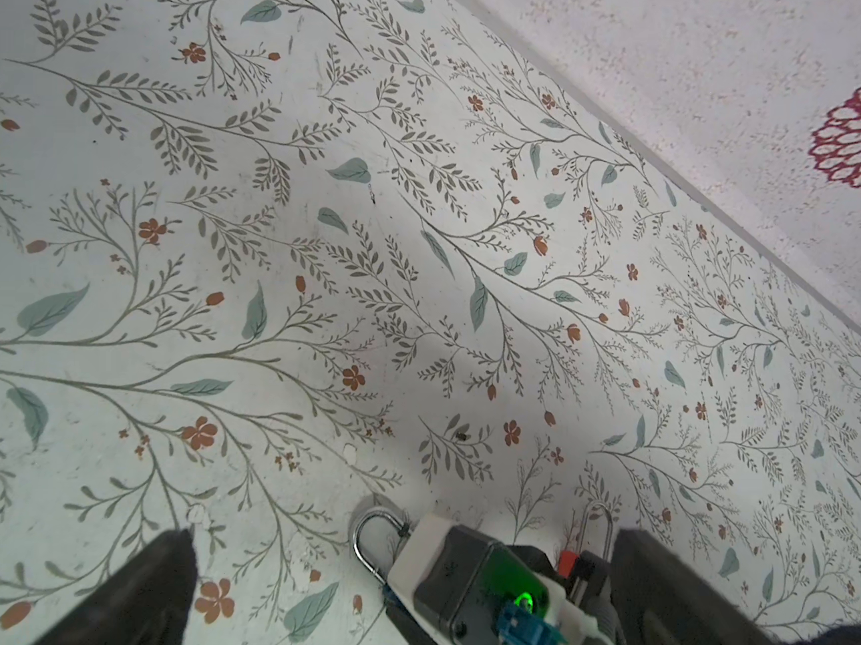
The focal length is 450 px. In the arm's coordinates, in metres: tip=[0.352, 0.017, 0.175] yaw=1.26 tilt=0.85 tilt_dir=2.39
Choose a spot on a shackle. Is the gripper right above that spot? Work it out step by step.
Shackle: at (363, 530)
Going straight down, the gripper lands at: (256, 486)
Offset right in the image: about 0.063 m
Offset up in the image: about -0.025 m
Image right, in the arm's axes = (cos(yaw), sin(yaw)) = (cos(1.26), sin(1.26)) = (0.306, 0.952)
Image up, in the arm's axes = (-sin(yaw), cos(yaw)) = (-0.952, 0.306)
Move = offset right * image right + offset up * image up = 0.063 * (0.306, 0.952) + (-0.025) * (-0.952, 0.306) = (0.043, 0.052) m
Target = tip + move = (0.352, 0.017) + (0.043, 0.052) = (0.395, 0.069) m
Distance to move = sqrt(0.043^2 + 0.052^2) = 0.067 m
Lined up (within 0.02 m)? 0.067 >= 0.02, so no
